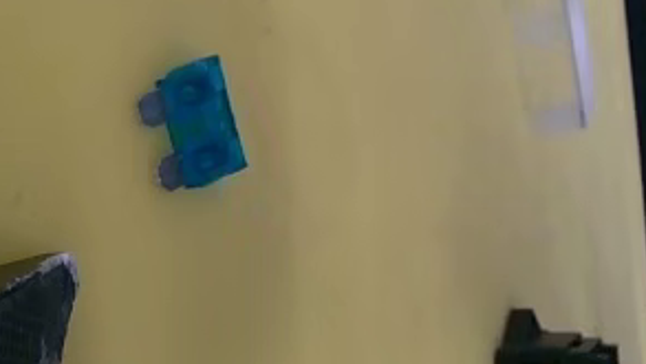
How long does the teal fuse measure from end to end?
0.7 inches
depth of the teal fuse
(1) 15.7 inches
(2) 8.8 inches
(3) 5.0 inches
(3)
